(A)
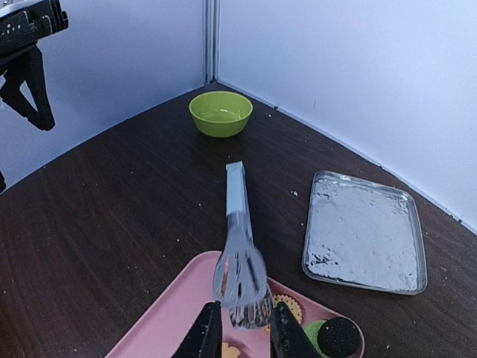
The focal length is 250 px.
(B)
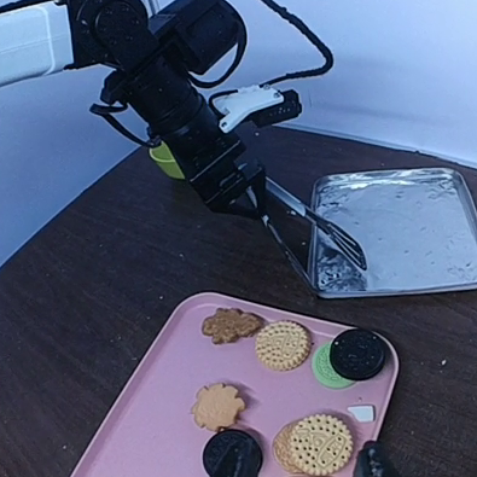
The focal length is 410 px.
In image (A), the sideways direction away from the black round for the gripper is left.
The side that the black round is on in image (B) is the right.
